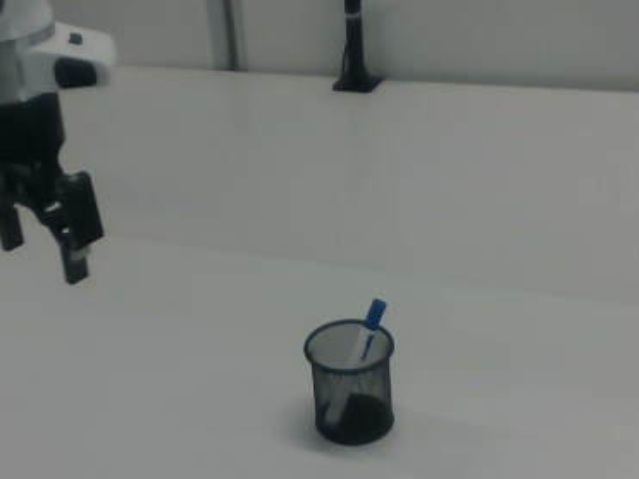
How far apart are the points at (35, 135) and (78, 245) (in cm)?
9.4
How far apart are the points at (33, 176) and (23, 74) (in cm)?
9.2
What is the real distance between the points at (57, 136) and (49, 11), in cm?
10.0
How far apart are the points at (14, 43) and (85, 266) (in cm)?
19.9
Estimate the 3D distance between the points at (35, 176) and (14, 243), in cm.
12.0
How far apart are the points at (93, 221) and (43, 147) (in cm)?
7.1
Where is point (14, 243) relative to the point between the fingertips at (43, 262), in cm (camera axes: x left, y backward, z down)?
3.1, -2.5, -1.8
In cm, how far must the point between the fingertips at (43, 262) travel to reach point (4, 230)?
4.9
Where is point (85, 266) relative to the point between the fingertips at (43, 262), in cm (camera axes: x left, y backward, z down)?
-4.1, 4.1, 0.4
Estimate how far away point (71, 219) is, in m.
0.84
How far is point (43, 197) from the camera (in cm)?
85.7
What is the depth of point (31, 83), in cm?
79.3
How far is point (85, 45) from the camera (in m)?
0.80
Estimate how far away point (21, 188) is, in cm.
85.6
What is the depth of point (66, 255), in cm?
87.5
